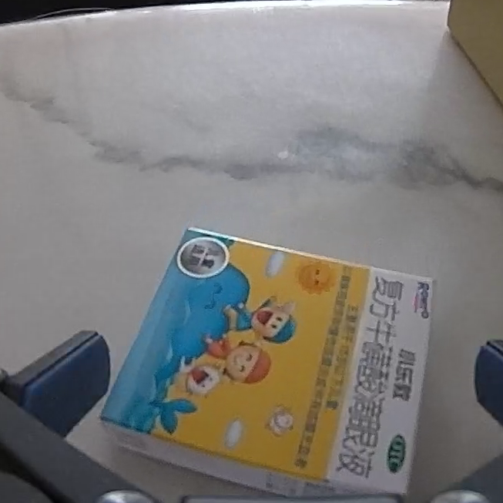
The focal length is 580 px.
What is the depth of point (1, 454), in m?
0.07
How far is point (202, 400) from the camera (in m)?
0.14
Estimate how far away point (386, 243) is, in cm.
20.5
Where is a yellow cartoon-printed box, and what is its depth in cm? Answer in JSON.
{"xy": [273, 367], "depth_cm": 14.5}
